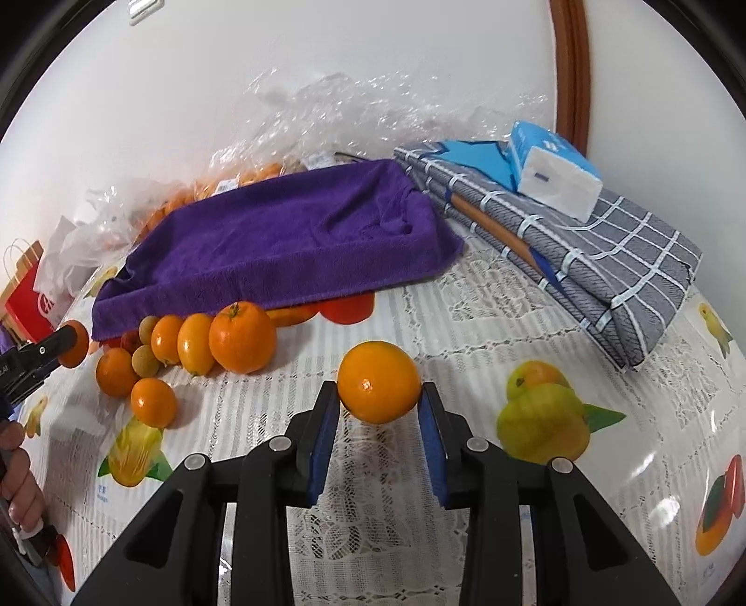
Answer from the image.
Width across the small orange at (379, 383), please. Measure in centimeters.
I'd estimate 3.2 cm.
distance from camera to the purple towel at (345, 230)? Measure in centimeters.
About 25.2 cm from the camera.
